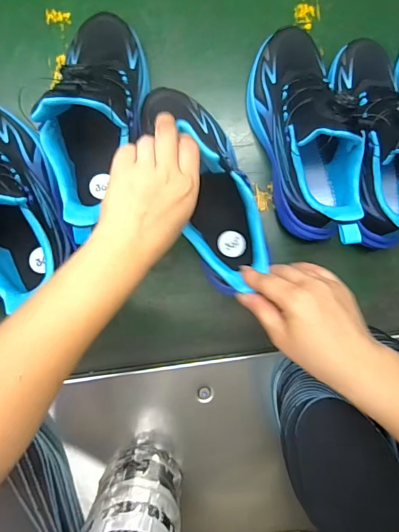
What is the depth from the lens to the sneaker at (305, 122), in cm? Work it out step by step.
Edges: (279, 29), (344, 244)
Physical size across the line of sight ≈ 23.7 cm
Size in pixels = √((344 − 279)² + (244 − 29)²) = 225 px
Focal length ≈ 390 px
Distance from the camera = focal length × physical size ÷ size in pixels = 390 × 23.7 ÷ 225 = 41.1 cm
